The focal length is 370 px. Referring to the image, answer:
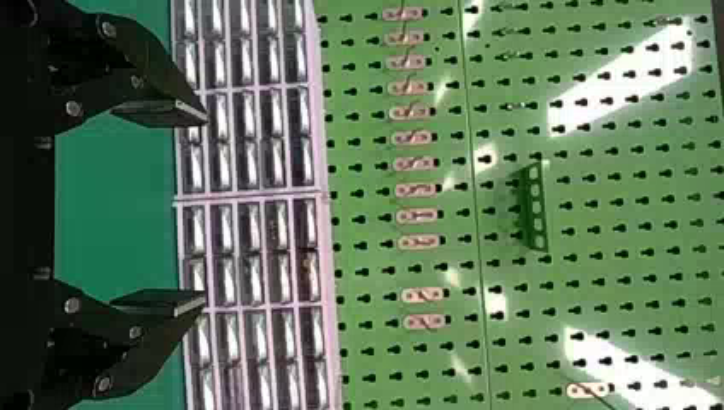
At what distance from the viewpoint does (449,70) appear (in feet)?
2.35

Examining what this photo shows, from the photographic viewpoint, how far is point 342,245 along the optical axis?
0.70 m

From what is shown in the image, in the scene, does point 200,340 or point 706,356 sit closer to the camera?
point 200,340

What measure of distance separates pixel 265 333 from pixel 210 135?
0.31m

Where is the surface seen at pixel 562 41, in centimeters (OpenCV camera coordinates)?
(39.0, -32.7, 71.6)

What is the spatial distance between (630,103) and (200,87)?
0.79 metres

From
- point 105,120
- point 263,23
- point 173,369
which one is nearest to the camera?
point 105,120

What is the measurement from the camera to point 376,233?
2.305 feet

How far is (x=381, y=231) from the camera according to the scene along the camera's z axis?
70.3 centimetres

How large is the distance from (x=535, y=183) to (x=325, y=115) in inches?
16.13

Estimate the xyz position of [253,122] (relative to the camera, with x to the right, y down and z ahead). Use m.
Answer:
(-0.166, -0.130, 0.556)

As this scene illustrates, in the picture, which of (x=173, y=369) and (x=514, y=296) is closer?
(x=173, y=369)

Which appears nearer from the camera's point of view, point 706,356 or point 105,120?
point 105,120

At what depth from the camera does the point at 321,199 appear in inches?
23.32

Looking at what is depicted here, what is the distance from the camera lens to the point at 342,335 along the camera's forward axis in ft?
2.27

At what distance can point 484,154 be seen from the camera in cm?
70.8

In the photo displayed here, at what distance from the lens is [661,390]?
0.68 m

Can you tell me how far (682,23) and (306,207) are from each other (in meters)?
0.81

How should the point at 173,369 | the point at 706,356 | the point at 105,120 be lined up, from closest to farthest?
the point at 105,120 → the point at 173,369 → the point at 706,356

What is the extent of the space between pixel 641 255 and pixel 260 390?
721mm

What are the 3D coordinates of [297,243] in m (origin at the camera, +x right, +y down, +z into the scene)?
(-0.098, 0.052, 0.548)

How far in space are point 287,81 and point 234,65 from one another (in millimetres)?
86

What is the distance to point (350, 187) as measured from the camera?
707 mm
